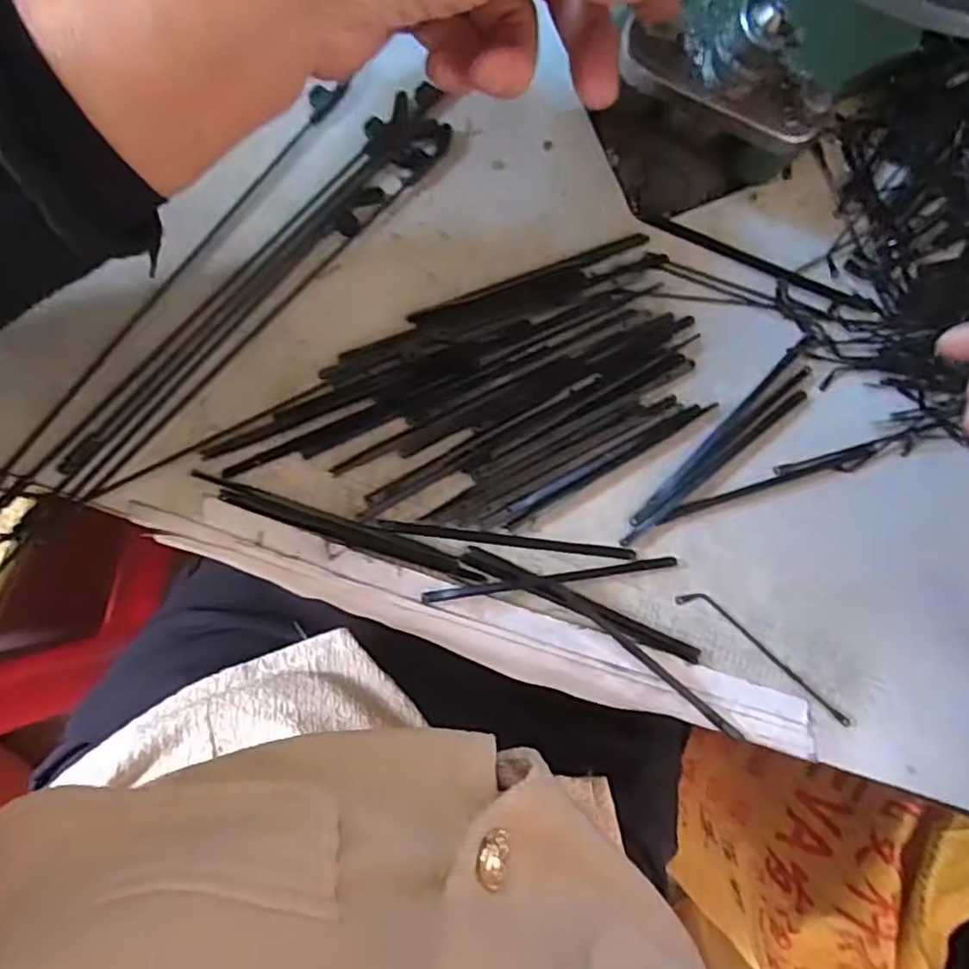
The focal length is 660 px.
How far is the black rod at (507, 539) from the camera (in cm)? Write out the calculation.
Edges: (378, 524), (637, 555)
True size ≈ 9.8 cm
Size in pixels = √((637 − 378)² + (555 − 524)²) = 261 px
Distance from the camera = focal length × true size / size in pixels = 660 × 9.8 / 261 = 24.8 cm
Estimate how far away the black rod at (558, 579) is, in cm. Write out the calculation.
Edges: (420, 599), (678, 561)
True size ≈ 9.7 cm
Size in pixels = √((678 − 420)² + (599 − 561)²) = 261 px
Distance from the camera = focal length × true size / size in pixels = 660 × 9.7 / 261 = 24.5 cm
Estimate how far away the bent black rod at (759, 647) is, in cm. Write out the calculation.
Edges: (678, 595), (852, 724)
True size ≈ 8.6 cm
Size in pixels = √((852 − 678)² + (724 − 595)²) = 217 px
Distance from the camera = focal length × true size / size in pixels = 660 × 8.6 / 217 = 26.2 cm
